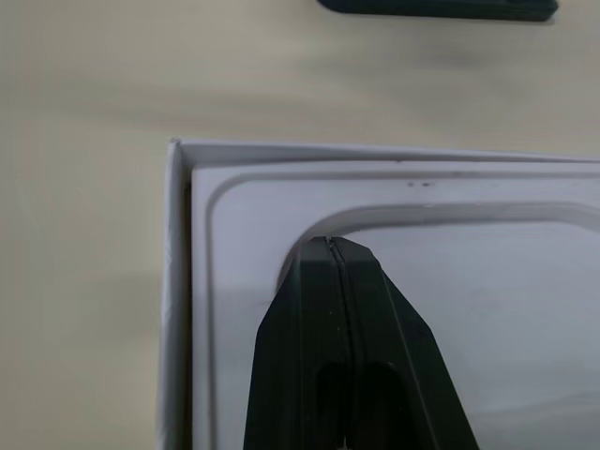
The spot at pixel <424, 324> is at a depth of 2.5in.
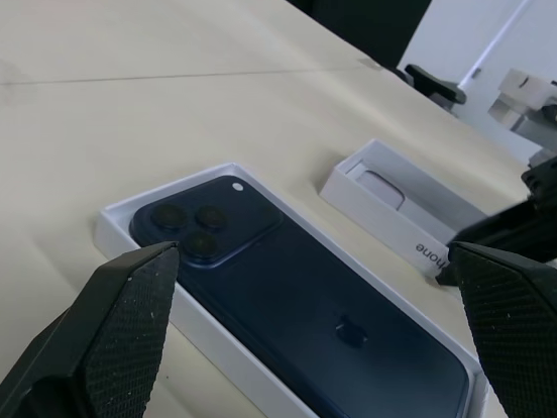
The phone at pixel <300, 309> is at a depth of 6.5in.
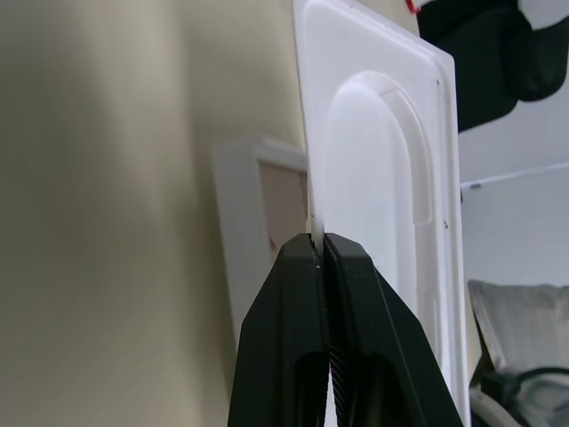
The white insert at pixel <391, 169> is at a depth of 6.1in.
